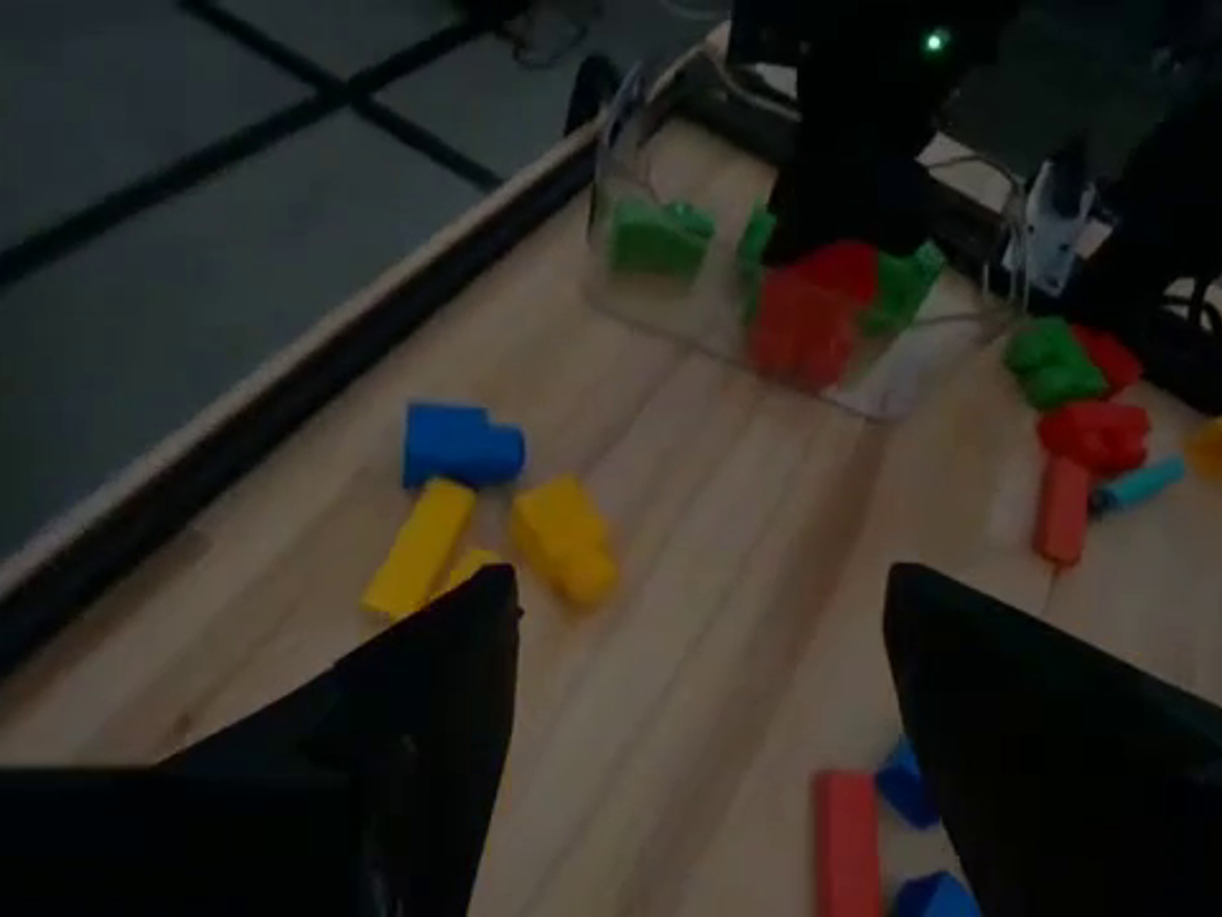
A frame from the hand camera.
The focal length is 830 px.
1. Which direction, left or right, would the blue block located at 462,447 need to go to end up on the other side of the red block located at 1067,480 as seen by the camera?
right
2. Which side of the blue block located at 462,447 would I tap, right or left as seen in the image, to move it farther from the red stub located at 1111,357?
right
3. If the robot was trying to centre the red stub, did its aim overshoot to the right?
no
